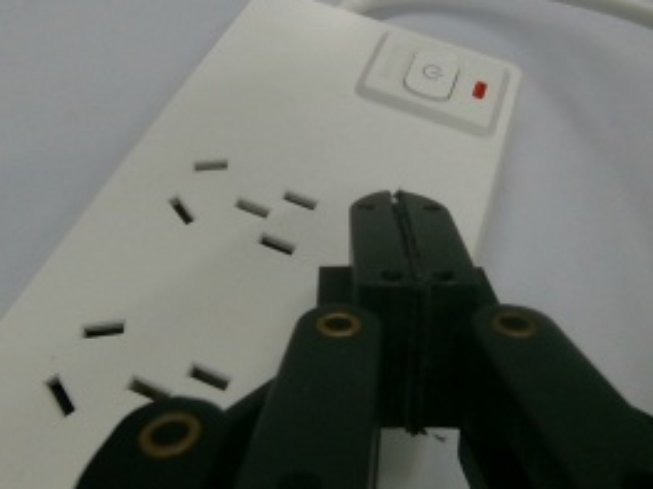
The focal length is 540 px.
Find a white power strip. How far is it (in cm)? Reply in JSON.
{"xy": [223, 221], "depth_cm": 12.0}
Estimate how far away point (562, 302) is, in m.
0.144
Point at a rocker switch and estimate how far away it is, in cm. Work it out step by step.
Position in the image: (429, 77)
Edges: (412, 64), (453, 81)
Size in pixels = √((453 - 412)² + (81 - 64)²) = 44 px
Real size ≈ 1.2 cm
Depth = focal length × real size / size in pixels = 540 × 1.2 / 44 = 14.7 cm
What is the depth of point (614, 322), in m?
0.142
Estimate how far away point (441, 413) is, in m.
0.079
